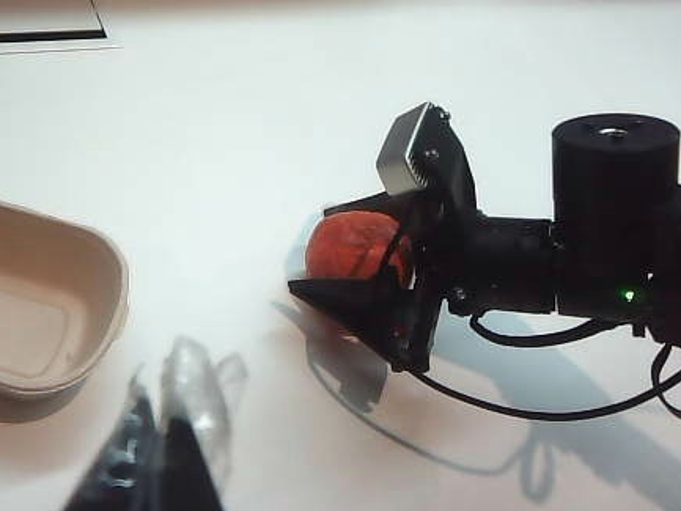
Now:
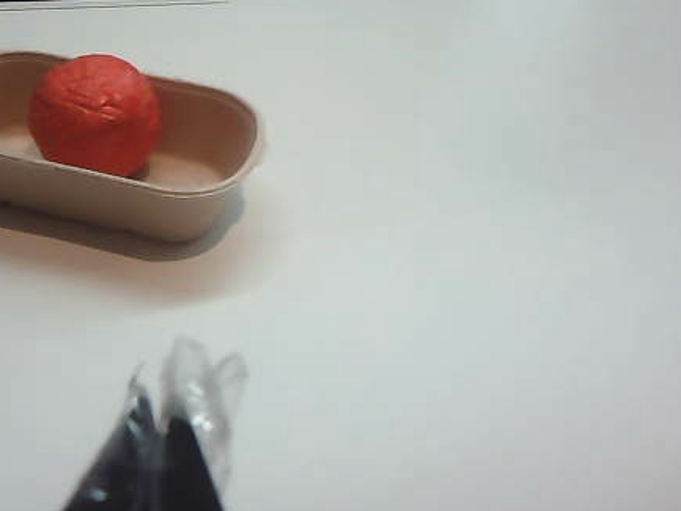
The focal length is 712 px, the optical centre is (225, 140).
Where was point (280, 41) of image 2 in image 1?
[169, 108]
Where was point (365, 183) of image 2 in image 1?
[226, 308]
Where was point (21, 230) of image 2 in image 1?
out of view
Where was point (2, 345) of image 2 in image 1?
out of view
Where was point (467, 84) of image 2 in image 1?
[342, 168]
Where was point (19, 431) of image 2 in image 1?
out of view
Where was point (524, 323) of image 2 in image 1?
[341, 481]
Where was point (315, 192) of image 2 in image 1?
[177, 323]
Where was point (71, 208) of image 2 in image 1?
out of view
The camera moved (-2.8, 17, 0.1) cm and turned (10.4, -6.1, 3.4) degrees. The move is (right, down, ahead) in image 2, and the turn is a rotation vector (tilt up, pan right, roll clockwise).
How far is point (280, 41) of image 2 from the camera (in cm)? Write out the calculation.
Same point in image 1: (169, 108)
Lens distortion: small
Without the rotation = (169, 108) rotated by (-10.4, 6.1, -3.4) degrees = (247, 239)
Disparity in y = 239 - 41 = 198 px
Pixels from centre = 239 - 140 = 99 px
Depth = (focal length * move down - pixels from centre * move ahead) / disparity = (712 * 17 - 99 * 0.1) / 198 = (12104 - 9.9) / 198 = 12094.1 / 198 = 61.1 cm
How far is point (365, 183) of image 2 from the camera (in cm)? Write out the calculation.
Same point in image 1: (226, 308)
Lens distortion: small
Without the rotation = (226, 308) rotated by (-10.4, 6.1, -3.4) degrees = (319, 451)
Disparity in y = 451 - 183 = 268 px
Pixels from centre = 451 - 140 = 311 px
Depth = (focal length * move down - pixels from centre * move ahead) / disparity = (712 * 17 - 311 * 0.1) / 268 = (12104 - 31.1) / 268 = 12072.9 / 268 = 45.0 cm
